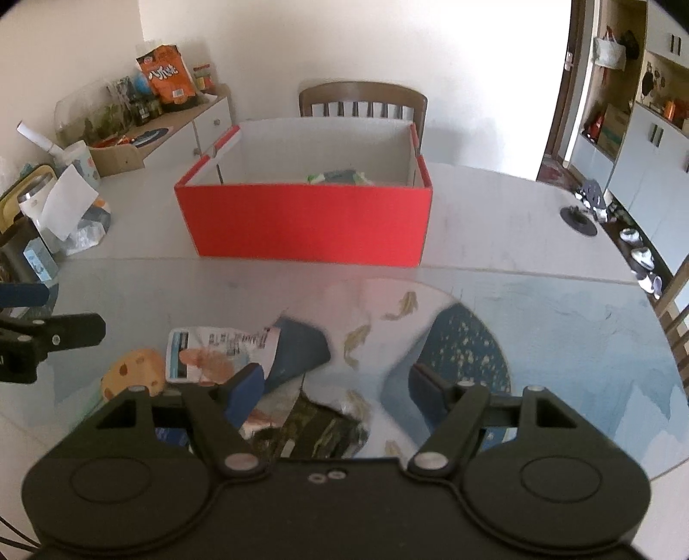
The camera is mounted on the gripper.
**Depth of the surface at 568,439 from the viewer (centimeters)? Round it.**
Roughly 5 cm.

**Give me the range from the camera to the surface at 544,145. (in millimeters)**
Roughly 1033 mm from the viewpoint.

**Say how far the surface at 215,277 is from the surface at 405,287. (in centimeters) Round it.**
Somewhere around 22 cm.

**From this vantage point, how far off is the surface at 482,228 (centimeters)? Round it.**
About 42 cm.

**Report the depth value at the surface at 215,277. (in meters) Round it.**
The surface at 215,277 sits about 0.37 m away.

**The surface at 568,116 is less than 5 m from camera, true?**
yes

